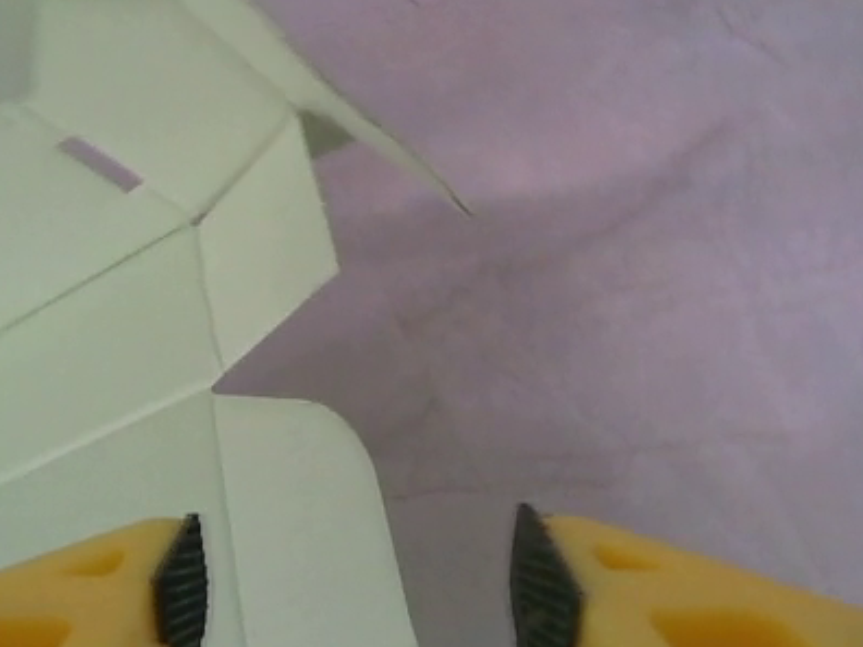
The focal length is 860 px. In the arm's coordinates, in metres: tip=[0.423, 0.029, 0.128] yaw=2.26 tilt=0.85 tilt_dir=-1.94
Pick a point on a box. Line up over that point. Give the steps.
Box: at (301, 587)
Where the gripper would land: (618, 509)
Gap right in the picture ≈ -0.041 m
Gap up in the picture ≈ -0.010 m
Picture right, in the arm's axes = (cos(yaw), sin(yaw)) = (cos(2.26), sin(2.26)) = (-0.636, 0.772)
Picture up, in the arm's axes = (-sin(yaw), cos(yaw)) = (-0.772, -0.636)
Move = gap right · picture right + gap up · picture up = -0.041 · (-0.636, 0.772) + (-0.010) · (-0.772, -0.636) = (0.034, -0.025) m
New position = tip + move = (0.423, 0.029) + (0.034, -0.025) = (0.457, 0.004) m
Length of the move = √(0.034² + (-0.025)²) = 0.042 m
Lined up to begin with (within 0.02 m)? 0.042 ≥ 0.02, so no
